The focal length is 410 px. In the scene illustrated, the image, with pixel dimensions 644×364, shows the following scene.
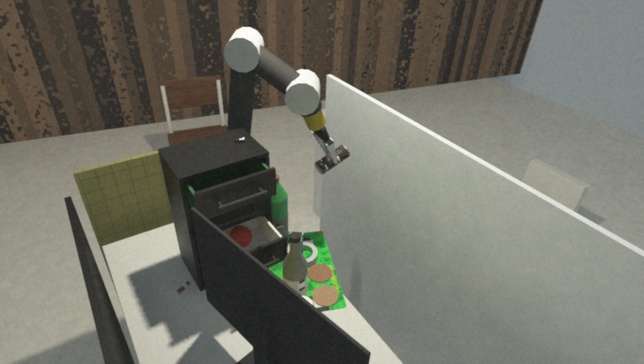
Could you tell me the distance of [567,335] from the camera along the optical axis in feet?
3.651

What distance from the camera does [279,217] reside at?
4.762 feet

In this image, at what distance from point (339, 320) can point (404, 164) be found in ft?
1.891

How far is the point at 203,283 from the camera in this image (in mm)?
1391

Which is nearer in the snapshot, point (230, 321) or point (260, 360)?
point (260, 360)

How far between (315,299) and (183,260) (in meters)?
0.498

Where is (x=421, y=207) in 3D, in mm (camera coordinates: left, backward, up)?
(-350, -1466, -90)

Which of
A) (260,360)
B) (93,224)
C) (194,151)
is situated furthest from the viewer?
(93,224)

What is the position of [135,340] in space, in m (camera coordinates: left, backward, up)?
(0.549, -1.221, -0.468)

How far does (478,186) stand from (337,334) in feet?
2.244

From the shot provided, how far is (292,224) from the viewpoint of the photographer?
9.681ft

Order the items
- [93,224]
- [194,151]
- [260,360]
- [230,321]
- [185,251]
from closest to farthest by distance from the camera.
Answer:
[260,360]
[230,321]
[194,151]
[185,251]
[93,224]

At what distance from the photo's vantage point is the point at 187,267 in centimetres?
145.4

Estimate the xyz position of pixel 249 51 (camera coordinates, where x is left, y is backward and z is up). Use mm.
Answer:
(223, -1276, 401)

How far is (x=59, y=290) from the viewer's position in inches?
94.34

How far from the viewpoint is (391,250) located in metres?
1.700

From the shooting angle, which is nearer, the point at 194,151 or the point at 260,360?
the point at 260,360

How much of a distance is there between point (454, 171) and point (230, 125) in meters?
0.767

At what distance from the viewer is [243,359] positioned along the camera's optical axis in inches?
46.26

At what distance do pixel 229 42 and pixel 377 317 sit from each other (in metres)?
1.384

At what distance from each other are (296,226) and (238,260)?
78.53 inches

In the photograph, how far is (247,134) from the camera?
1.341m

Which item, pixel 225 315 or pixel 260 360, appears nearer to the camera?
pixel 260 360
